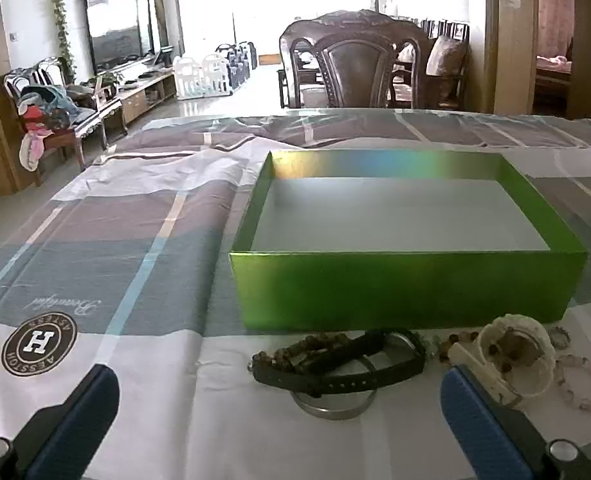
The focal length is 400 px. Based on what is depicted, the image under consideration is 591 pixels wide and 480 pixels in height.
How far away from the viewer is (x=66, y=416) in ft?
0.246

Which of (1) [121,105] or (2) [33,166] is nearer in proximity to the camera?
(2) [33,166]

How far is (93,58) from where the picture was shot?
11.776ft

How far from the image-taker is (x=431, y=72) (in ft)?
8.481

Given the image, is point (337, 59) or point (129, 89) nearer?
point (337, 59)

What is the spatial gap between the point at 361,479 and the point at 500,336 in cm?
13.8

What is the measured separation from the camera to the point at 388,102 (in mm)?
1130

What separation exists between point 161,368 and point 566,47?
255.40 inches

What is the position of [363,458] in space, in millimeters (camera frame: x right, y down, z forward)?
(42, 129, 208)

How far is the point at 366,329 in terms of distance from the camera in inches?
11.68

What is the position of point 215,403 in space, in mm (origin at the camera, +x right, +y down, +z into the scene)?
(-53, 110, 246)

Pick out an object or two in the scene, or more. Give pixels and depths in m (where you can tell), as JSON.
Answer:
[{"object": "pink bead bracelet", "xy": [587, 384]}, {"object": "empty green box", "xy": [407, 284], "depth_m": 0.269}, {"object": "silver bangle", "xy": [333, 405]}, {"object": "white watch", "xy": [516, 355], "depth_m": 0.252}, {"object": "black watch", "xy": [336, 366], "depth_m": 0.255}]

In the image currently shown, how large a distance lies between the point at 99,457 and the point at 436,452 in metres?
0.214

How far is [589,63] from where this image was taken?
238.8 cm

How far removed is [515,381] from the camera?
241 millimetres

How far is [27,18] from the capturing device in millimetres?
2544

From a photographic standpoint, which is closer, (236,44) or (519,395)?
(519,395)

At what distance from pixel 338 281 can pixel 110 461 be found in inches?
7.76
